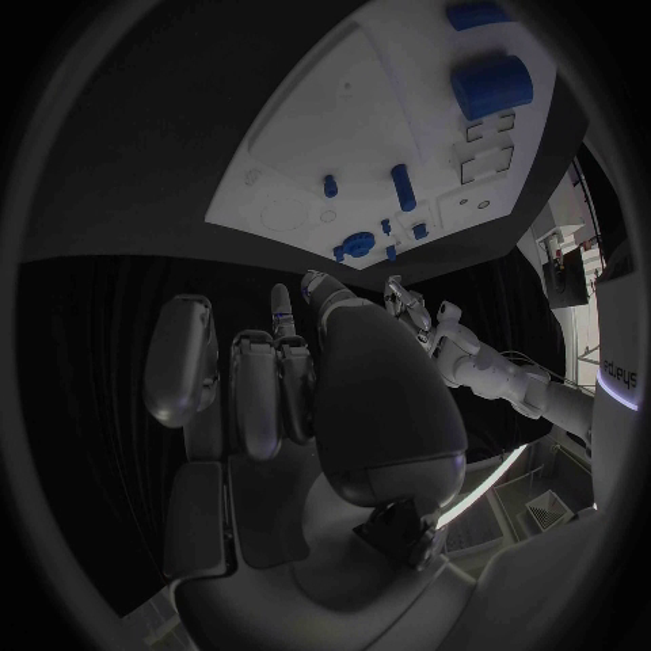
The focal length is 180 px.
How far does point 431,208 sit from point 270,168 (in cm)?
24.1

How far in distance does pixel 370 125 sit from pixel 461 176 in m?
0.125

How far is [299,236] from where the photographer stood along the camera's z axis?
0.276m

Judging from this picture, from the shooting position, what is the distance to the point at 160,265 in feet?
1.927

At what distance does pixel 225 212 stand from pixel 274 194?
62mm

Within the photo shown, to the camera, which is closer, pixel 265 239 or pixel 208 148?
pixel 208 148

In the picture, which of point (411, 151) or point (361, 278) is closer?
point (411, 151)

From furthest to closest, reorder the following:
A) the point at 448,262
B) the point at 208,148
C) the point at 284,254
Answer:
the point at 448,262, the point at 284,254, the point at 208,148

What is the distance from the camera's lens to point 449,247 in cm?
40.3

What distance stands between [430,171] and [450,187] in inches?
2.18

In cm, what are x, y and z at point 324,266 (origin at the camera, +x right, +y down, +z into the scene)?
(0.9, -11.2, 42.9)

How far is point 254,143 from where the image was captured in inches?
4.16

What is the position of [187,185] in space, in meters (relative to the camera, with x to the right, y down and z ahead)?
(-0.136, -0.114, 0.135)

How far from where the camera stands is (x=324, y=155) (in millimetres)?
129

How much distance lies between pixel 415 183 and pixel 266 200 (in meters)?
0.185

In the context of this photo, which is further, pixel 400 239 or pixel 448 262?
pixel 448 262

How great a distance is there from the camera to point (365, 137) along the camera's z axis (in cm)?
11.6

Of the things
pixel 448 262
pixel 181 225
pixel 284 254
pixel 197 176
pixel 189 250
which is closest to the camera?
pixel 197 176

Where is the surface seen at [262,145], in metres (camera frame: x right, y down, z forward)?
(-0.044, -0.109, 0.108)

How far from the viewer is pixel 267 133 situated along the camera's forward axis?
100mm

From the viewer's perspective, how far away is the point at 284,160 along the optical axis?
127mm

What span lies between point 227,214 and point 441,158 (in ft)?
0.839

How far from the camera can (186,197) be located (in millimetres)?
148
